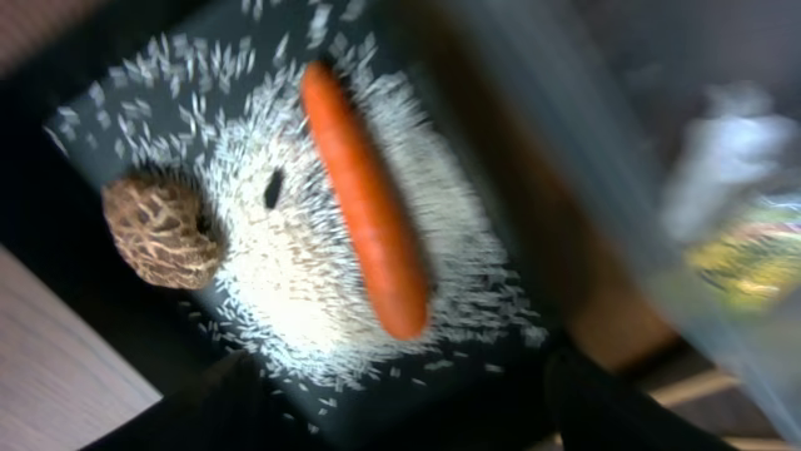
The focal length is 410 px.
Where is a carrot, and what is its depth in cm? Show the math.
Location: (377, 221)
Edges: (320, 61), (415, 335)
Size in the image = √((415 - 320)² + (335 - 61)²) = 290 px
Real size ≈ 14.2 cm
Distance from the camera = focal length · real size / size in the image = 410 · 14.2 / 290 = 20.1 cm
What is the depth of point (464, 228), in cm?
22.0
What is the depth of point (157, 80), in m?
0.18
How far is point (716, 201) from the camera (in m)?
0.20
